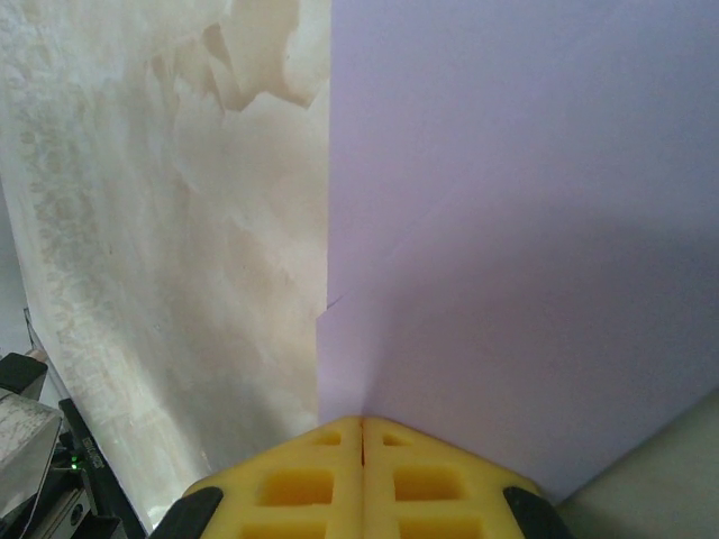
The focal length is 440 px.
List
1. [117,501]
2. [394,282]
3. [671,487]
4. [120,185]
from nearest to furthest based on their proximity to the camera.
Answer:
[671,487]
[394,282]
[120,185]
[117,501]

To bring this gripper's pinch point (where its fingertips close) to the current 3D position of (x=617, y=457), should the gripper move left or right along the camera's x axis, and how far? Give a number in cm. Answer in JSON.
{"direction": "right", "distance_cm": 3.4}

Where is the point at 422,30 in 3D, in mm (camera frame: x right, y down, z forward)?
(9, -36, 65)

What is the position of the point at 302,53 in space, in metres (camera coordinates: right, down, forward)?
(-0.011, -0.043, 0.085)

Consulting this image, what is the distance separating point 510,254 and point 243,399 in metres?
0.10

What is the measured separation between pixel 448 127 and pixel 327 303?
0.05 meters

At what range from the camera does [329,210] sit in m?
0.09

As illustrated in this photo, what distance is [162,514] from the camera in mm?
247

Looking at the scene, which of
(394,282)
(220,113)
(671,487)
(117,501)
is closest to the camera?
(671,487)

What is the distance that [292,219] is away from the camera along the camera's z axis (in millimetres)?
98

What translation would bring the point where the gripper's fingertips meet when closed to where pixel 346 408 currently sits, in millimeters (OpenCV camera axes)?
(-4, -6, 4)

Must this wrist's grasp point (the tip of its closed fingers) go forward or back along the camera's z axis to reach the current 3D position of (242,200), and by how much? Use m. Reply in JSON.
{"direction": "forward", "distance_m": 0.019}

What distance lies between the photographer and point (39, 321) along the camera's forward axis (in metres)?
0.47

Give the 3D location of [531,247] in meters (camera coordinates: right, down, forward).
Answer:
(0.023, -0.004, 0.059)

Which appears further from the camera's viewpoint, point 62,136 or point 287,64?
point 62,136

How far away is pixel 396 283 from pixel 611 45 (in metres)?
0.05

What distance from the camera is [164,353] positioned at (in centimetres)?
18.5

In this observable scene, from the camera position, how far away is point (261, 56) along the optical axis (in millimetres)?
95

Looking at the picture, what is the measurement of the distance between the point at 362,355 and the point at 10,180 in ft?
1.60

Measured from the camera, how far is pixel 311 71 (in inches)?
3.31

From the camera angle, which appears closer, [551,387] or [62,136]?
[551,387]

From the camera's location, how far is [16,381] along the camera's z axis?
88 millimetres

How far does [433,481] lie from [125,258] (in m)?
0.18

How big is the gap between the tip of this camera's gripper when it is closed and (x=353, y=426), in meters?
0.01

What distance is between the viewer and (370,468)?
69 mm

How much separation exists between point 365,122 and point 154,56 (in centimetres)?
9.4

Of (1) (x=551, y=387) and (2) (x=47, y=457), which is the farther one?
(2) (x=47, y=457)
